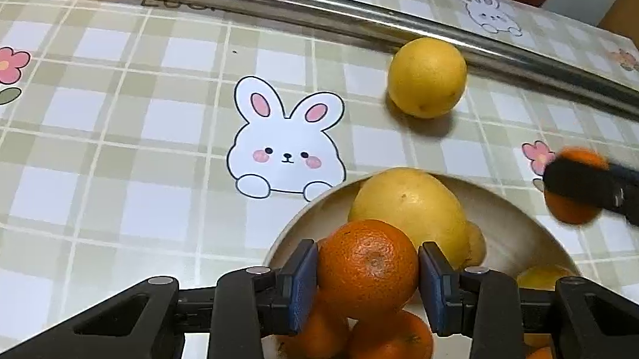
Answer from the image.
At a constant speed, which of the orange at (367, 270) or the loose lemon would the camera reach later if heading straight for it? Answer: The loose lemon.
Suppose the picture is drawn on a screen starting at its bottom row. Which shows up first, the orange at (367, 270) or the loose lemon? Answer: The orange.
If the robot was trying to centre the loose lemon, did its aim overshoot to the left? Answer: Yes.
